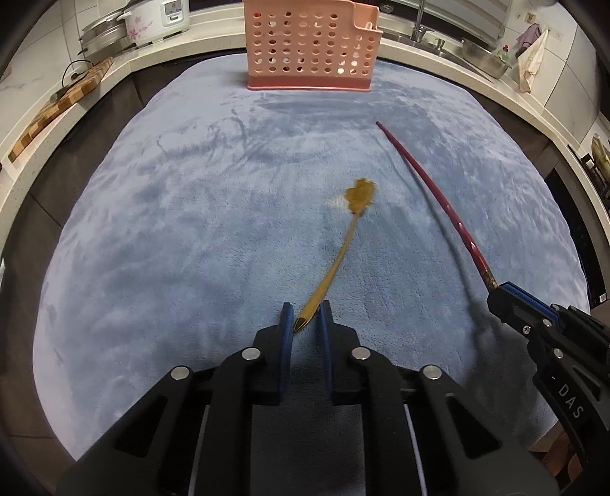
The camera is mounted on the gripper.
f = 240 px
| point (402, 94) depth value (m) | 0.287 |
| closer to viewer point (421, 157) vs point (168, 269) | point (168, 269) |
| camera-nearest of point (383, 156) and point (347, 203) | point (347, 203) |
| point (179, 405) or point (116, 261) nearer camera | point (179, 405) |
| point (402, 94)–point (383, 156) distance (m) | 0.191 |
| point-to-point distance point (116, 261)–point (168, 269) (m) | 0.050 |
